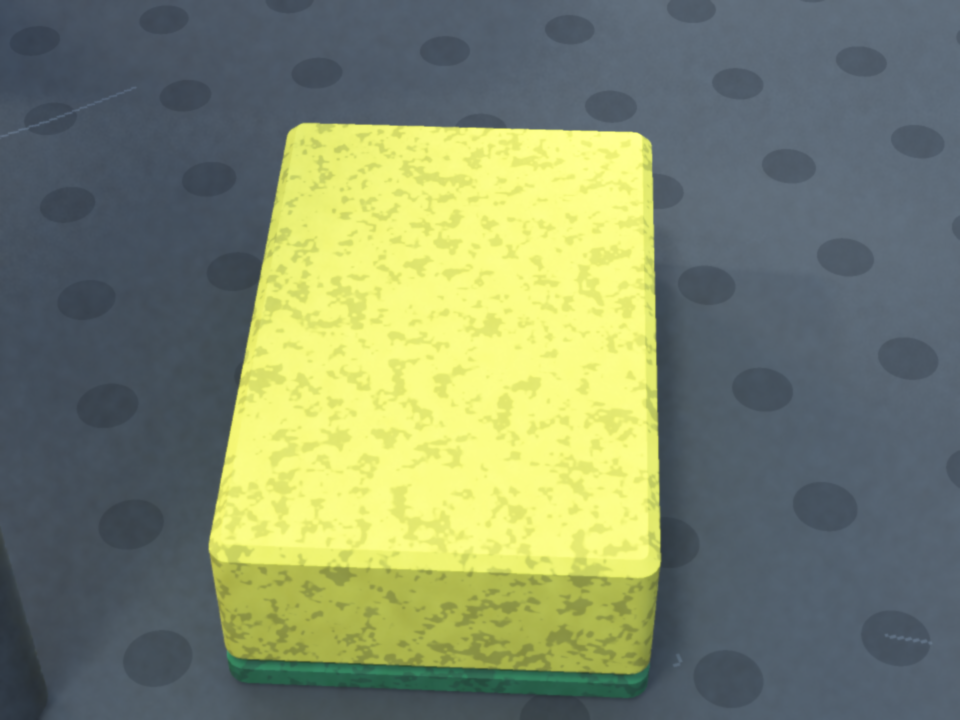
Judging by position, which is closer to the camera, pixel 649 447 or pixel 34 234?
pixel 649 447

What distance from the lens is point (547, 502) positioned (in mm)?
305

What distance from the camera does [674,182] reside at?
1.366ft

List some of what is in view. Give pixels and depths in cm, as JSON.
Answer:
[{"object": "sponge", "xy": [448, 418], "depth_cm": 31.8}]

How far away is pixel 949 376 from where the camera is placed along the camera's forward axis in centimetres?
37.4

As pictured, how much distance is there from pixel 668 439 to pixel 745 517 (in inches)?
0.92

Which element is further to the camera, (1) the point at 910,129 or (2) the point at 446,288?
(1) the point at 910,129

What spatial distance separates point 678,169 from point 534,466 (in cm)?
12.9

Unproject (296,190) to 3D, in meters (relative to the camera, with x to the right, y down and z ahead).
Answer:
(-0.035, -0.032, 0.360)

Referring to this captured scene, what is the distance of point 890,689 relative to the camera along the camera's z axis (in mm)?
323

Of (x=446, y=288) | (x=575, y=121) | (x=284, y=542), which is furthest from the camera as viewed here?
(x=575, y=121)

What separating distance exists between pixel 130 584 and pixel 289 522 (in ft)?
0.17

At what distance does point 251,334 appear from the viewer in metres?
0.34

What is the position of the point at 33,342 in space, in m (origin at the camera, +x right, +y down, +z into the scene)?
(-0.090, -0.004, 0.382)

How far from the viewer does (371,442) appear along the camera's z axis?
1.032 ft

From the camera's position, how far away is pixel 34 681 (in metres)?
0.31

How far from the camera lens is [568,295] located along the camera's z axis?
0.34 m

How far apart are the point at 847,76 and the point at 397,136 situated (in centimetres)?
12.7
